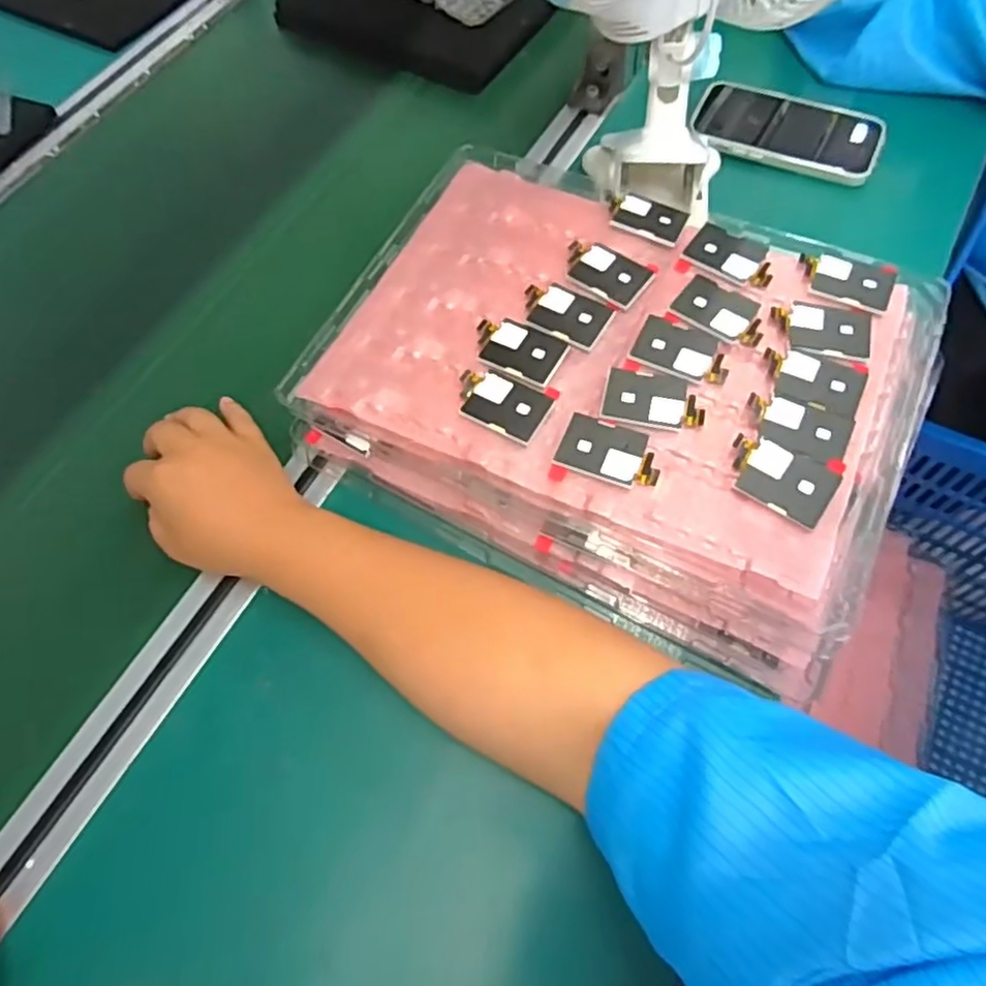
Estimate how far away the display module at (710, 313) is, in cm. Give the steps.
Edges: (674, 299), (758, 341)
True size: about 5.8 cm
Apparent size = sqrt((758 - 674)^2 + (341 - 299)^2) = 94 px
Focal length: about 670 px
Depth = focal length * true size / apparent size = 670 * 5.8 / 94 = 41.3 cm
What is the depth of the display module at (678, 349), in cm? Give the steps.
Edges: (635, 340), (726, 372)
True size: about 5.8 cm
Apparent size = sqrt((726 - 635)^2 + (372 - 340)^2) = 96 px
Depth = focal length * true size / apparent size = 670 * 5.8 / 96 = 40.5 cm
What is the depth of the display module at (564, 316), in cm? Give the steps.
Edges: (525, 291), (603, 330)
True size: about 5.5 cm
Apparent size = sqrt((603 - 525)^2 + (330 - 291)^2) = 87 px
Depth = focal length * true size / apparent size = 670 * 5.5 / 87 = 42.4 cm
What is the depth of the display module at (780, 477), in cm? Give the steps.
Edges: (736, 455), (829, 503)
True size: about 5.7 cm
Apparent size = sqrt((829 - 736)^2 + (503 - 455)^2) = 105 px
Depth = focal length * true size / apparent size = 670 * 5.7 / 105 = 36.4 cm
